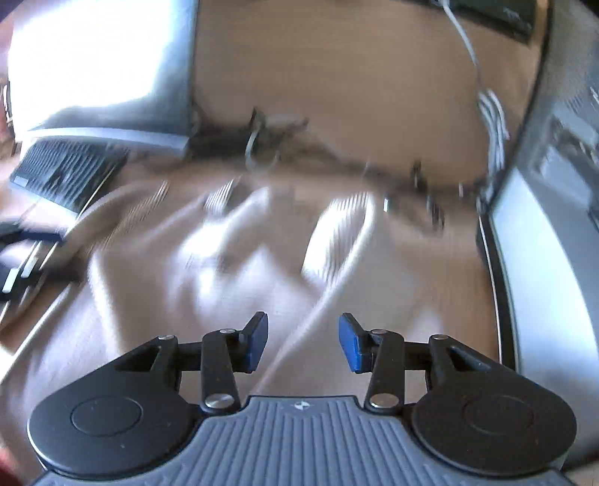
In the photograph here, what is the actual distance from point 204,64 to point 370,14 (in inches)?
10.97

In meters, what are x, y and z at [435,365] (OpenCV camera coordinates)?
(0.039, 0.032, 0.071)

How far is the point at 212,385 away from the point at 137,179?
389mm

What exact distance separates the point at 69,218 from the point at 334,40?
0.436m

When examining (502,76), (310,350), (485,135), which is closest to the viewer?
(310,350)

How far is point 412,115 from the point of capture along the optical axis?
0.356 m

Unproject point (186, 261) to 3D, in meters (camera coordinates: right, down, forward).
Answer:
(-0.095, 0.006, 0.227)

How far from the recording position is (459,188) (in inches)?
14.53

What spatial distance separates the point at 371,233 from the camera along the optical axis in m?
0.241

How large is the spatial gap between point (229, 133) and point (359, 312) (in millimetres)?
338

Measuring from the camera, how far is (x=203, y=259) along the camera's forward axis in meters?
0.220

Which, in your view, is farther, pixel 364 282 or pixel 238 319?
pixel 364 282

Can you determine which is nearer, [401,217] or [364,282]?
[364,282]

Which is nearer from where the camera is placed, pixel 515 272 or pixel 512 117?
pixel 515 272

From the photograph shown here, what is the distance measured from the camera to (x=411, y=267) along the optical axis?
27.2cm

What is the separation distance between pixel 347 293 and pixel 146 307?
156mm

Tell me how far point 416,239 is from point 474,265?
7.6 cm

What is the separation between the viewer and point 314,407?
0.056 meters

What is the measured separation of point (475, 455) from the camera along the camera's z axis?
0.117 ft

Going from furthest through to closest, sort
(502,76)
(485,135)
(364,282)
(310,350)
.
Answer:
1. (485,135)
2. (502,76)
3. (364,282)
4. (310,350)

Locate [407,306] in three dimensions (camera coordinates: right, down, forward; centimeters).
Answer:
(8.5, 4.2, 21.4)

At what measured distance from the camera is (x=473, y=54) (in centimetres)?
25.8

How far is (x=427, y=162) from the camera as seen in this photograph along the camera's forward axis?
389mm
